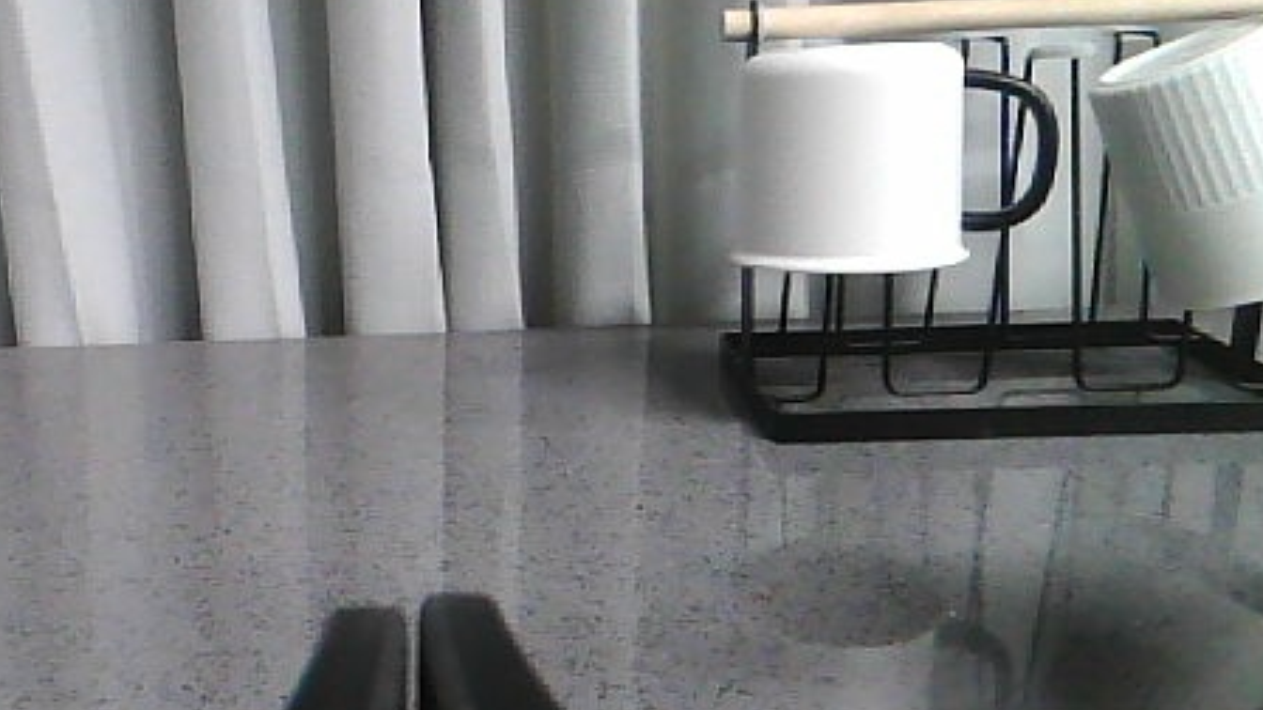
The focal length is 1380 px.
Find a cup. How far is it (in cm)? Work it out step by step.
Location: (847, 125)
Endpoints: (893, 43), (893, 271)
Apparent size = 271 − 43 = 228 px
Real size ≈ 8.9 cm
Distance from the camera = focal length × real size ÷ apparent size = 1380 × 8.9 ÷ 228 = 53.9 cm
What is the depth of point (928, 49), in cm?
54.6
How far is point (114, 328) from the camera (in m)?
0.801
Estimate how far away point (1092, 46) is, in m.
0.613
